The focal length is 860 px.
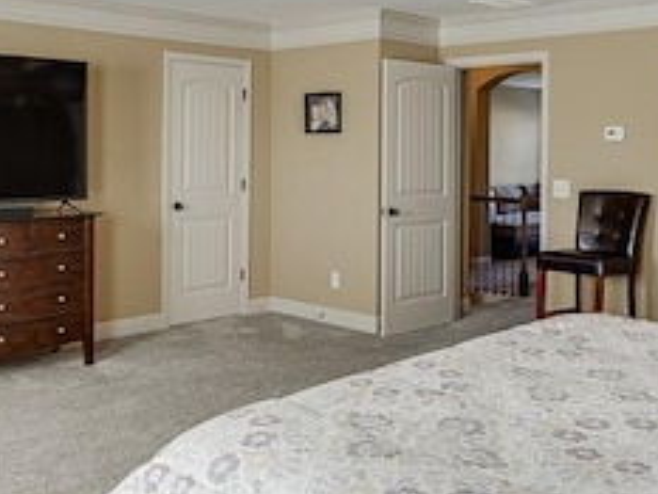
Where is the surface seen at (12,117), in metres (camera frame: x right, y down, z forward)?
(-1.93, -0.80, 5.16)

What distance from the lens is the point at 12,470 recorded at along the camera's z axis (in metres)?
3.69

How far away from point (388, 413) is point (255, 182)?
4983 mm

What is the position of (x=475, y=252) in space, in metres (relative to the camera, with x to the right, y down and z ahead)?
(1.67, 0.03, 9.79)

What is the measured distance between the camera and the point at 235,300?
6899 millimetres

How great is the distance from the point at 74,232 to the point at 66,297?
15.5 inches

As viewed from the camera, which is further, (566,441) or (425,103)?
(425,103)

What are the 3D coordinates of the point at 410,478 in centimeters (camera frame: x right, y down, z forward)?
(16, 43, 168)

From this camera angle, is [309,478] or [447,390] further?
[447,390]

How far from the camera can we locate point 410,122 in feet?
21.0

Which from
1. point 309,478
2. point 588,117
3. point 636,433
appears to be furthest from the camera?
point 588,117

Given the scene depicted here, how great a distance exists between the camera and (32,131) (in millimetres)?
5258

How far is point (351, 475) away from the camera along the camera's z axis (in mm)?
1683

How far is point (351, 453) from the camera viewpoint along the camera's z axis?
180cm

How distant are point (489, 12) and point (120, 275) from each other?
326 cm

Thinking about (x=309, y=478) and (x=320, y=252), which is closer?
(x=309, y=478)

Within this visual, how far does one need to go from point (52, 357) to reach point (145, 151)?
63.5 inches

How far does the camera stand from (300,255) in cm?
687

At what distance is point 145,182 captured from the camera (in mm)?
6260

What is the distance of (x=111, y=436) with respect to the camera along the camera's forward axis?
161 inches

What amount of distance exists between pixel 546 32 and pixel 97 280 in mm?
3636

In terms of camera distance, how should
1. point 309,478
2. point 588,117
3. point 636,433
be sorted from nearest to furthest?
point 309,478 → point 636,433 → point 588,117

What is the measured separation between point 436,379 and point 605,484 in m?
0.72
